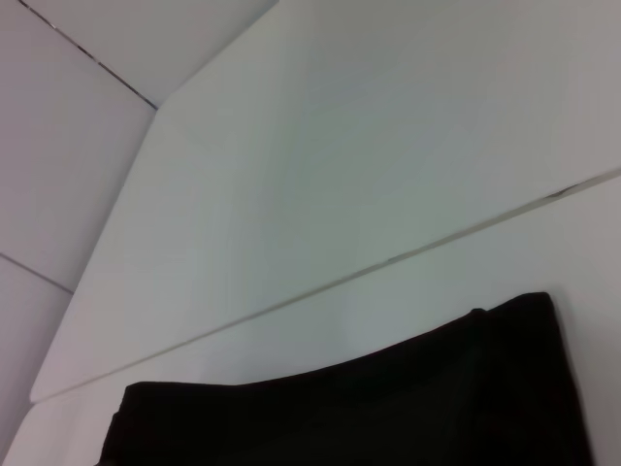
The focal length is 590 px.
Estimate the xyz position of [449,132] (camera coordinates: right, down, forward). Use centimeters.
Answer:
(9.8, -7.5, 43.1)

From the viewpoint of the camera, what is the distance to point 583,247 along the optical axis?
0.299 meters

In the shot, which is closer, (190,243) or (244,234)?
(244,234)

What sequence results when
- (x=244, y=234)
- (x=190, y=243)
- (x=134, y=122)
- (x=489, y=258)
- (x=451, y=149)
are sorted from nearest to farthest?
(x=489, y=258) → (x=451, y=149) → (x=244, y=234) → (x=190, y=243) → (x=134, y=122)

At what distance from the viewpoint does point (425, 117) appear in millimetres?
463

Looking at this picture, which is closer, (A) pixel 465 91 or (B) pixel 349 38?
(A) pixel 465 91

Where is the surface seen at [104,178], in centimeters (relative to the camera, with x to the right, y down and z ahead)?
(-35.9, -9.7, 100.4)

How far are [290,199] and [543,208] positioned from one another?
266 millimetres

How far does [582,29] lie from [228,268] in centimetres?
35.5

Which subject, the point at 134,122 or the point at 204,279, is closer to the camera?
the point at 204,279

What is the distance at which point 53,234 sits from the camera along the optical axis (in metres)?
0.915

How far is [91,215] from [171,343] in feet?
1.590

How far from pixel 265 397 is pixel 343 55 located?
392mm

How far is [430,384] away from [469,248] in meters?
0.089

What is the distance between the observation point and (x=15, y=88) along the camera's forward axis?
0.925m

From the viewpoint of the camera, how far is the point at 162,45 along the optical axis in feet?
3.291

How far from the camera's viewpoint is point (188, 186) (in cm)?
76.9

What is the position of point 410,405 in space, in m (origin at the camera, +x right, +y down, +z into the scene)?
(0.050, 0.090, 0.312)

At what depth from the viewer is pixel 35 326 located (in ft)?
2.824

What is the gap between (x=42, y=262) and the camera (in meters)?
0.890

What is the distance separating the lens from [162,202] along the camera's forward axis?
2.658 feet

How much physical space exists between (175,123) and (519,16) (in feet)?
2.156

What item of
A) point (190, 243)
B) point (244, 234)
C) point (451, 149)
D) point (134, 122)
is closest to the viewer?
point (451, 149)
